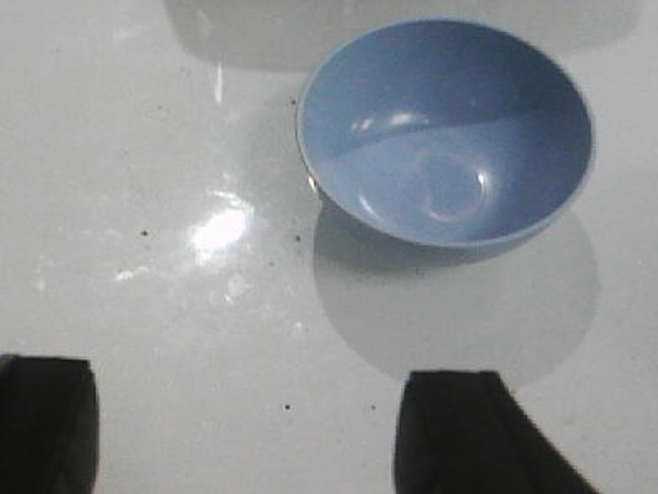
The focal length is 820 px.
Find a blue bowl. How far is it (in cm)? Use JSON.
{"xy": [443, 131], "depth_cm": 43.8}
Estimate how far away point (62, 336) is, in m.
0.39
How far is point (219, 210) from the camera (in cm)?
42.6
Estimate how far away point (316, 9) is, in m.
0.50
